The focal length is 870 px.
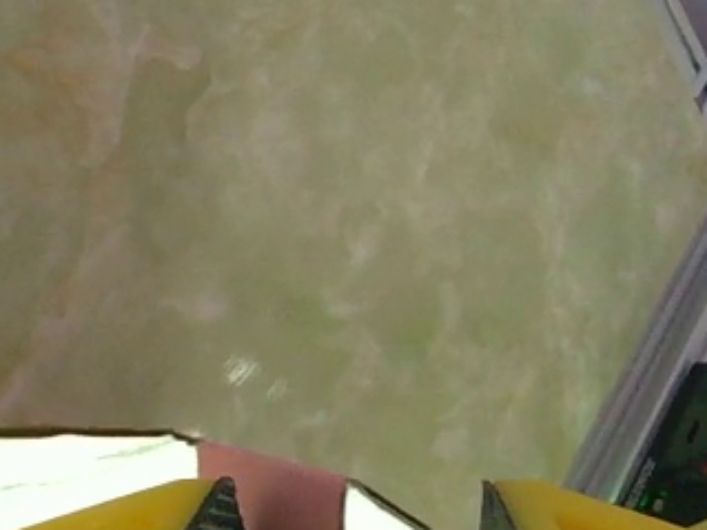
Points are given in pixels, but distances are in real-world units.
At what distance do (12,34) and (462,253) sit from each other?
22.1 centimetres

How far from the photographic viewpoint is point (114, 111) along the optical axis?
0.994ft

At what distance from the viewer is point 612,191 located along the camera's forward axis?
0.484m

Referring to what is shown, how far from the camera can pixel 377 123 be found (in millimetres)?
378

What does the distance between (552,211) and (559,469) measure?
13.1cm

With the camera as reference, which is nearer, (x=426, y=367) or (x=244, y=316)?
(x=244, y=316)

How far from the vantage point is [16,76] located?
0.281 meters

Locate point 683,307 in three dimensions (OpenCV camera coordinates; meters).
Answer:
(0.199, 0.025, 0.529)

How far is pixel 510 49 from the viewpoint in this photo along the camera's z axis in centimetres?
43.2

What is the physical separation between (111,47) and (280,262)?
105mm

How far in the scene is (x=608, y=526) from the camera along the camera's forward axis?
0.079 metres

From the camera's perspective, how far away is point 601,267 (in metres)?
0.478

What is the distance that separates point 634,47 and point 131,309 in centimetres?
34.0

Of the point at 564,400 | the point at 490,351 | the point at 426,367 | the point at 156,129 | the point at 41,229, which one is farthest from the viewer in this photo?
the point at 564,400

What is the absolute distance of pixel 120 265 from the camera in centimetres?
30.5

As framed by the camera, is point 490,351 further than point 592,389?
No

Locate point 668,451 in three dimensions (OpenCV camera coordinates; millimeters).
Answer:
(177, 104, 499)

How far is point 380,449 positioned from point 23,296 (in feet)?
0.548

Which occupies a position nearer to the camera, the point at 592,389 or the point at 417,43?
the point at 417,43

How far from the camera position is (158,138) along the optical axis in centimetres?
31.3

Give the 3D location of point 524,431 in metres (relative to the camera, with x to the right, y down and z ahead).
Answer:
(0.084, 0.081, 0.437)

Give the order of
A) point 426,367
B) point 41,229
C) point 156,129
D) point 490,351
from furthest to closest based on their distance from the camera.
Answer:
point 490,351 → point 426,367 → point 156,129 → point 41,229

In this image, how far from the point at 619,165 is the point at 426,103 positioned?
0.492ft
